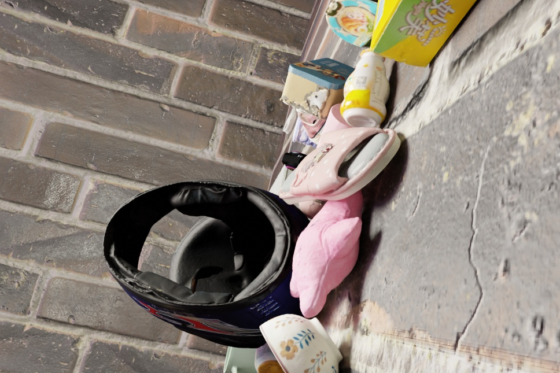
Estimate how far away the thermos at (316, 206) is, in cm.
84.1
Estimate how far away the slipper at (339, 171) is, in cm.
69.0
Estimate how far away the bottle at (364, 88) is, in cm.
72.1
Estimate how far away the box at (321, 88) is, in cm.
86.6
